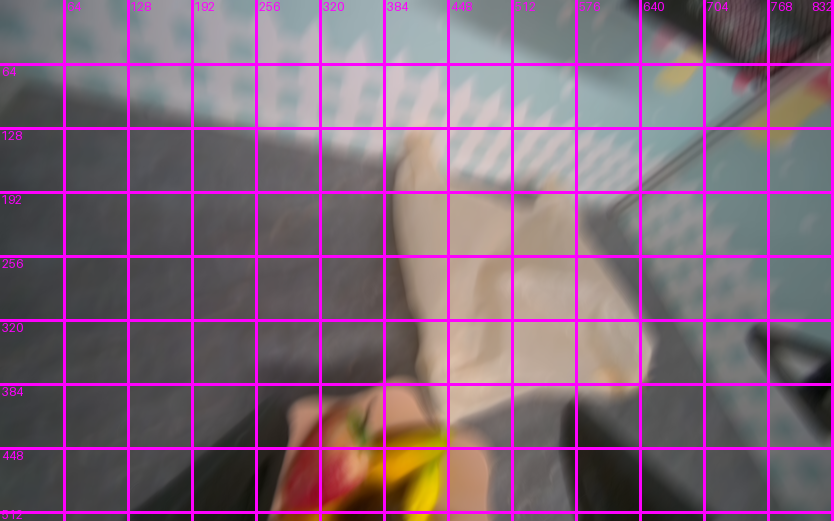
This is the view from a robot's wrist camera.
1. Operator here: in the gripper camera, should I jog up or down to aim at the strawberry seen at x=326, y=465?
down
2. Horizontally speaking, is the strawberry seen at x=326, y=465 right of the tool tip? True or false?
false
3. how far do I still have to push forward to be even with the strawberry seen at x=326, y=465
2.6 inches
